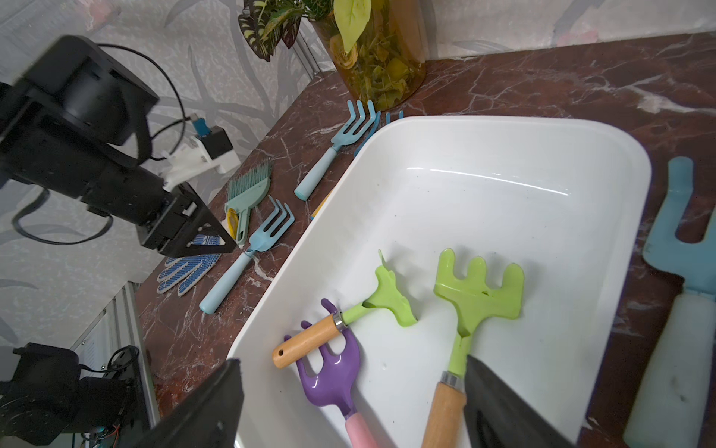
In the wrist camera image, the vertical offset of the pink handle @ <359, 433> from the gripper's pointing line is 15cm down.
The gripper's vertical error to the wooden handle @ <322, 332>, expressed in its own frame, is 13cm down.
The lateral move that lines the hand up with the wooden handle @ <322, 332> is 3cm to the left.
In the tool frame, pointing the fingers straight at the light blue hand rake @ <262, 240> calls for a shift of 15cm to the left and 13cm down.
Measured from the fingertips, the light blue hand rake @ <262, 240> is 37cm away.
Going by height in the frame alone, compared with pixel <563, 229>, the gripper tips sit lower.
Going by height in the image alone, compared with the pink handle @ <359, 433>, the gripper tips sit higher.
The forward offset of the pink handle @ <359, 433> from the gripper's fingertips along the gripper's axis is 5cm.
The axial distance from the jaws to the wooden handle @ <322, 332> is 13cm.
